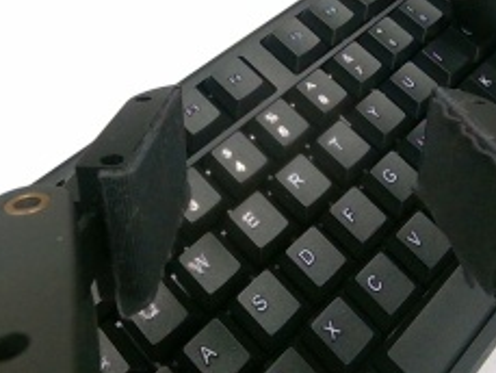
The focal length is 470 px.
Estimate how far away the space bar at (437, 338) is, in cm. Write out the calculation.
True span ~ 1.6 cm
Endpoints: (414, 319), (458, 356)
Span in pixels = sqrt((458 - 414)**2 + (356 - 319)**2) = 57 px
Distance = focal length * true span / span in pixels = 470 * 1.6 / 57 = 13.2 cm
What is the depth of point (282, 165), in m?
0.151
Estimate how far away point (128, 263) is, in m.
0.082
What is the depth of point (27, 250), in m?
0.067
